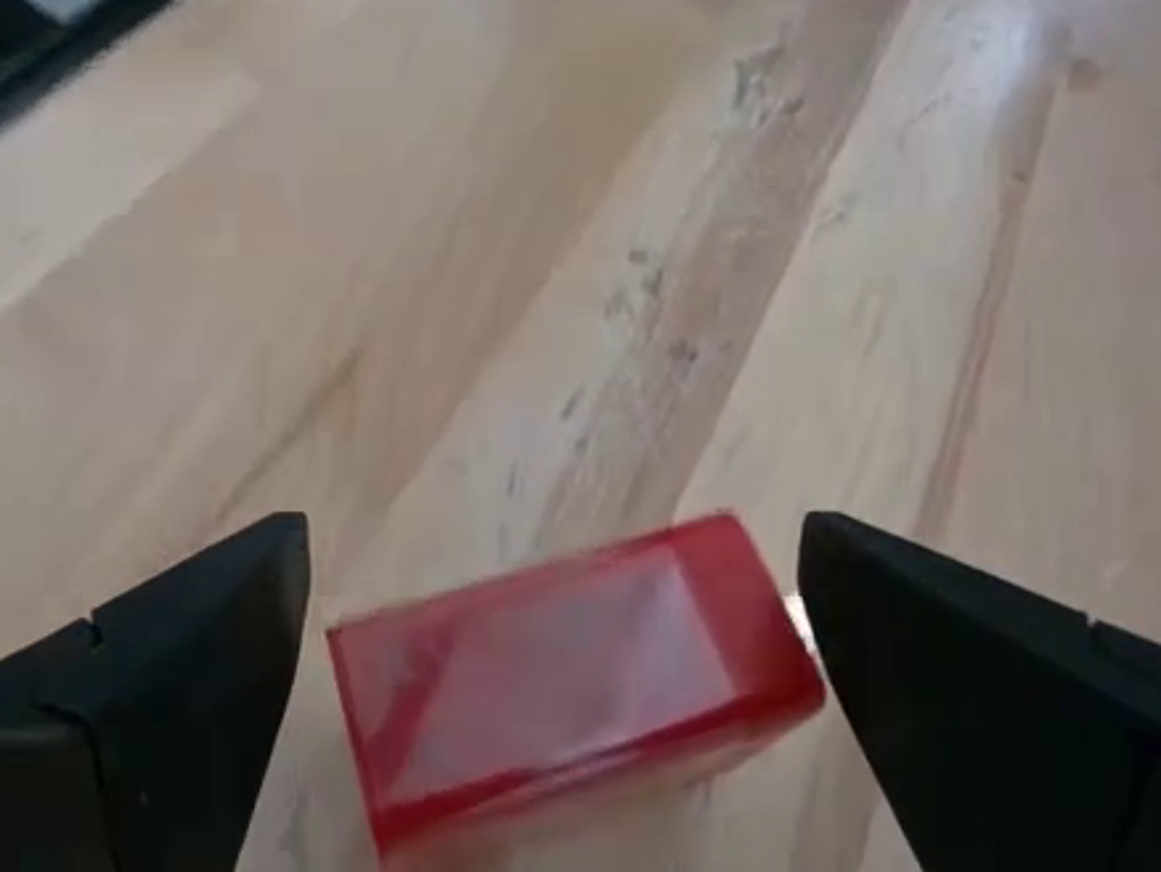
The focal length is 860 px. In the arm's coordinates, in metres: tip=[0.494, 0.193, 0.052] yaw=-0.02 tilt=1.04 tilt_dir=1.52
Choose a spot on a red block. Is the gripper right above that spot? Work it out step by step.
Red block: at (565, 677)
Going straight down, the gripper lands at: (554, 545)
Offset right in the image ≈ 0.000 m
Offset up in the image ≈ -0.018 m
Image right, in the arm's axes = (cos(yaw), sin(yaw)) = (cos(-0.02), sin(-0.02)) = (1.000, -0.020)
Image up, in the arm's axes = (-sin(yaw), cos(yaw)) = (0.020, 1.000)
Move = offset right × image right + offset up × image up = 0.000 × (1.000, -0.020) + (-0.018) × (0.020, 1.000) = (0.000, -0.018) m
Target = tip + move = (0.494, 0.193) + (0.000, -0.018) = (0.494, 0.175) m
Length of the move = √(0.000² + (-0.018)²) = 0.018 m
Lined up (within 0.02 m)? 0.018 < 0.02, so yes
